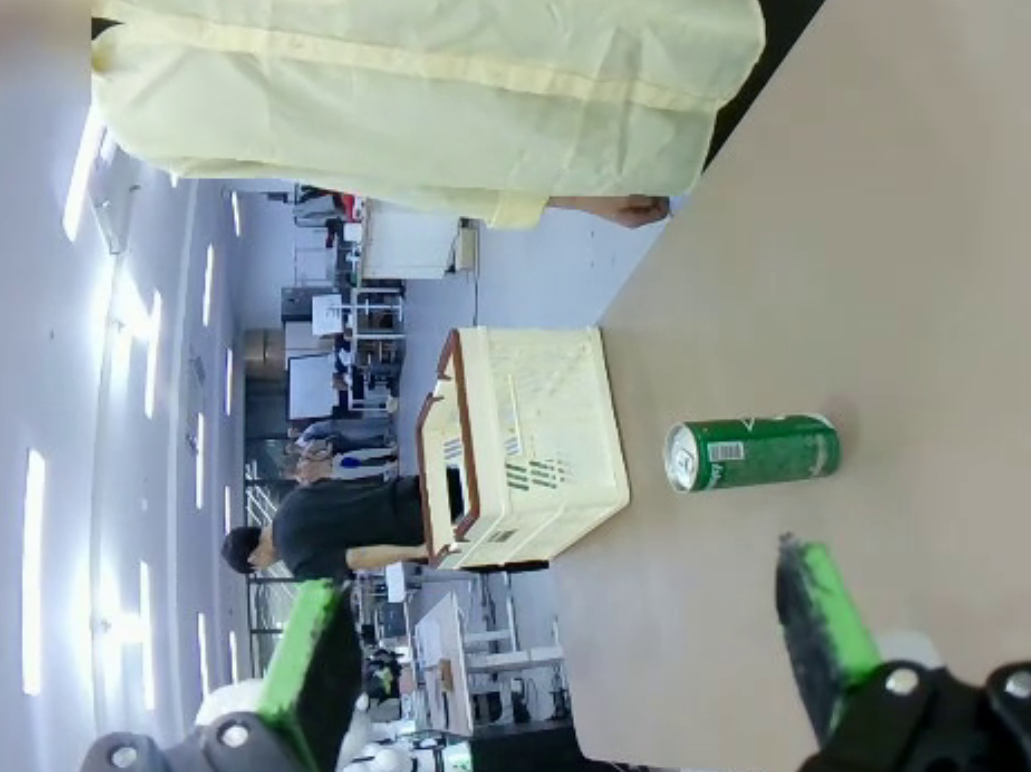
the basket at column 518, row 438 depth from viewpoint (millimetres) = 983
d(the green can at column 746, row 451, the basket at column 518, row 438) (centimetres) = 45.5
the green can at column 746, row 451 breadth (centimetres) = 5.0
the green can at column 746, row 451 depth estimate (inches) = 22.6
